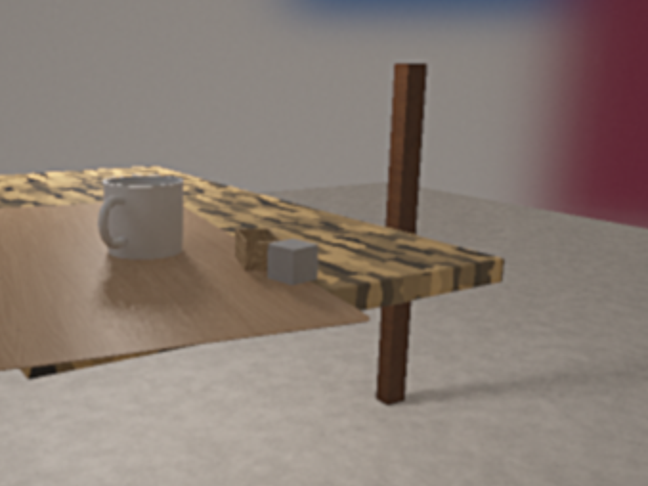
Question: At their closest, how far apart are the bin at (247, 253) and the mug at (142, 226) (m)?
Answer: 0.06 meters.

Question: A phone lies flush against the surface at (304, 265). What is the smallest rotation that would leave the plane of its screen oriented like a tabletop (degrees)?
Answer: 90°.

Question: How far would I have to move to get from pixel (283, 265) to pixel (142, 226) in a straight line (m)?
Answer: 0.17 meters.

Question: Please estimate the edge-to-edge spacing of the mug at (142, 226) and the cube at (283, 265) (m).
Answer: 0.13 meters.

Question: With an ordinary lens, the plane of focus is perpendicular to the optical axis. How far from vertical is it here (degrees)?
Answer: 13°.

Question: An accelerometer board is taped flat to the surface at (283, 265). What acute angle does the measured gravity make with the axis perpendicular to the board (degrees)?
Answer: 90°.

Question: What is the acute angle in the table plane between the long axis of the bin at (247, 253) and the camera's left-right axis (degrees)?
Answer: 74°.

